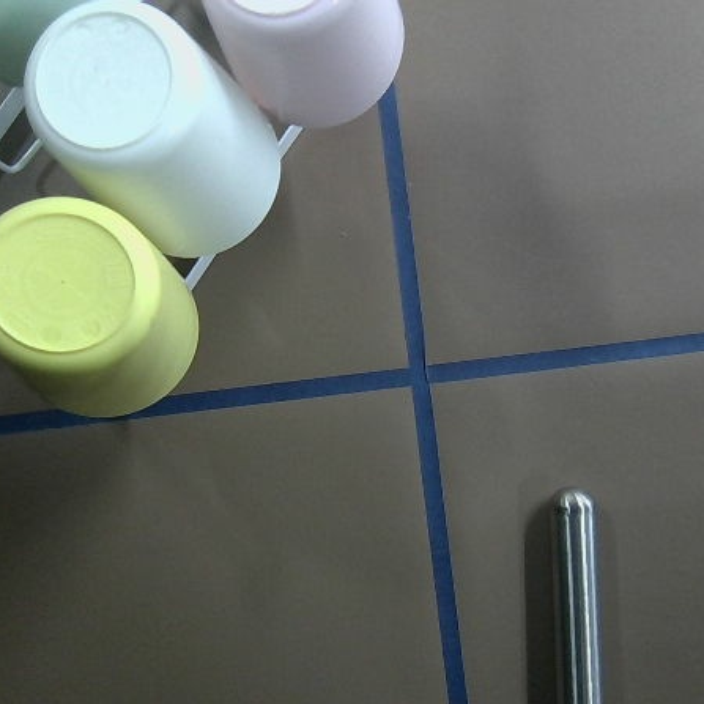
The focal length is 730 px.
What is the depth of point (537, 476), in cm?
38.7
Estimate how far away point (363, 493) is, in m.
0.385
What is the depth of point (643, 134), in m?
0.392
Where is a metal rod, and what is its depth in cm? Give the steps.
Location: (580, 701)
Opposite edges: (557, 623), (597, 622)
Span in the image = sqrt((597 - 557)^2 + (623 - 622)^2) = 40 px
Real span ≈ 2.0 cm
Distance from the camera = focal length * real span / span in the image = 730 * 2.0 / 40 = 36.5 cm
